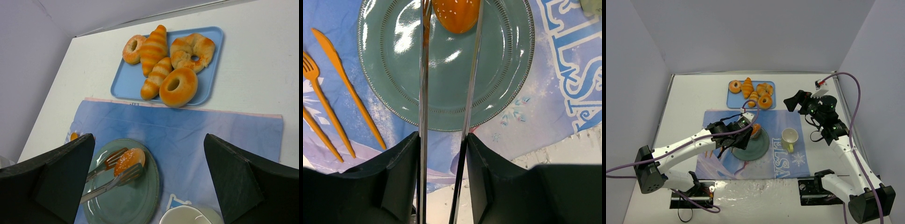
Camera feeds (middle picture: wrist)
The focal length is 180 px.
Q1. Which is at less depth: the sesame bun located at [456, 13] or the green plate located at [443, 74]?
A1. the sesame bun

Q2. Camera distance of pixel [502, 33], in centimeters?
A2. 23.1 centimeters

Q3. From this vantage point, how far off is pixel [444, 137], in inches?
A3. 11.2 inches

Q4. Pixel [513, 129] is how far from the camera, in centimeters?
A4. 28.3 centimeters

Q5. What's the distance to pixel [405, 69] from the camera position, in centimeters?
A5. 24.5 centimeters

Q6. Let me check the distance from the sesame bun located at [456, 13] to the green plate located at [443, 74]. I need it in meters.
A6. 0.081 meters

